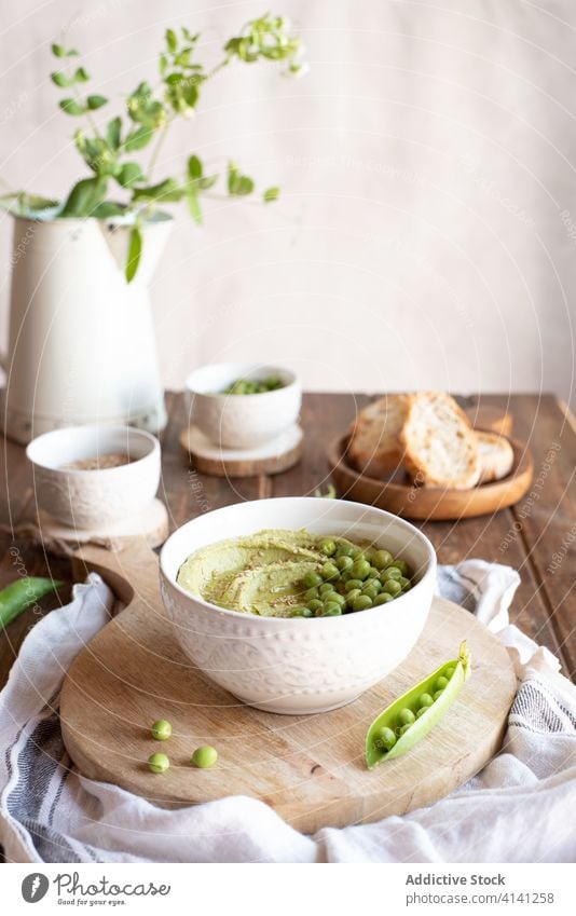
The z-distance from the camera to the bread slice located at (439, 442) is 45.8 inches.
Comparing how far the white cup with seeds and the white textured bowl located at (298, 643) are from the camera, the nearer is the white textured bowl.
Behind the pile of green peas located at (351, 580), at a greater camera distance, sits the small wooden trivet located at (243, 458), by 13.6 inches.
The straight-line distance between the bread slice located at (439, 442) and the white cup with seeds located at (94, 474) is 10.4 inches.
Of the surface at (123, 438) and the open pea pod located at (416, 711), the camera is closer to the open pea pod located at (416, 711).
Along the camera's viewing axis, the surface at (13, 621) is 38.9 inches out.
